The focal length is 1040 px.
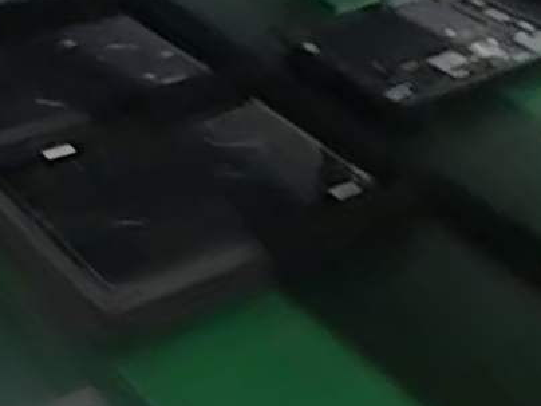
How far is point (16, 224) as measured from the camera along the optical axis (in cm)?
69.4

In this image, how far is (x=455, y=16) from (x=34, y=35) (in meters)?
0.42

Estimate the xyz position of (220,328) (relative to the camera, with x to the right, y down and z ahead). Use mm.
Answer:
(-31, 78, 642)

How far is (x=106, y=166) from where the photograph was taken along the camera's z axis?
0.80 m

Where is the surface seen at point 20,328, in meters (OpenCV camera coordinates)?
(-0.166, 0.084, 0.688)

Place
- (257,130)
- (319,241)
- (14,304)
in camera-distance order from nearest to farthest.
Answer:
(14,304) → (319,241) → (257,130)

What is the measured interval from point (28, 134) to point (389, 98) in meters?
0.33

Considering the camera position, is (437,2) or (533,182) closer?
(533,182)

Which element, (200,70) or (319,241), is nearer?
(319,241)

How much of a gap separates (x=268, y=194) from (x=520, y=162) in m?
0.26

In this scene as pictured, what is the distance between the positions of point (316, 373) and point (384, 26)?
1.545ft

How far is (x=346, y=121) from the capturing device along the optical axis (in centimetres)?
90.7

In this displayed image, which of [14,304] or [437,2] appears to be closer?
[14,304]

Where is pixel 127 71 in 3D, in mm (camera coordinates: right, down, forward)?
(-126, -116, 919)

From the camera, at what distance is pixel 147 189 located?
0.81 meters

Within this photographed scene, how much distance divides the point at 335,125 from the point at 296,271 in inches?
7.44

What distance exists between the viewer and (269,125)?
0.87 meters

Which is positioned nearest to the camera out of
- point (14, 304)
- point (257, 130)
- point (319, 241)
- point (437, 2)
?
point (14, 304)

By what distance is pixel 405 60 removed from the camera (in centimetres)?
96.1

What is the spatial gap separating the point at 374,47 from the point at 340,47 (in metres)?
0.03

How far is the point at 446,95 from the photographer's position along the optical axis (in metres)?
0.94

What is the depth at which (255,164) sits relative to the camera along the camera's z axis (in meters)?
0.82

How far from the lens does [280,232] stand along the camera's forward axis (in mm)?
777
